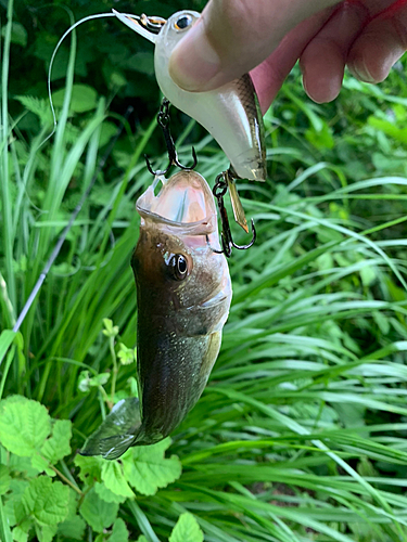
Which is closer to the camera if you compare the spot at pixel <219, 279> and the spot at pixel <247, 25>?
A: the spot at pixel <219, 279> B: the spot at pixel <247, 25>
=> B: the spot at pixel <247, 25>
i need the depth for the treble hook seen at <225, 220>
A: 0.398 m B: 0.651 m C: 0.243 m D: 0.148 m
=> C: 0.243 m
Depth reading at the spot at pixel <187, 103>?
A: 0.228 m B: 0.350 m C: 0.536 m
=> A: 0.228 m
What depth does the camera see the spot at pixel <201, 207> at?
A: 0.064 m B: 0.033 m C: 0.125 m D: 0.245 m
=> D: 0.245 m
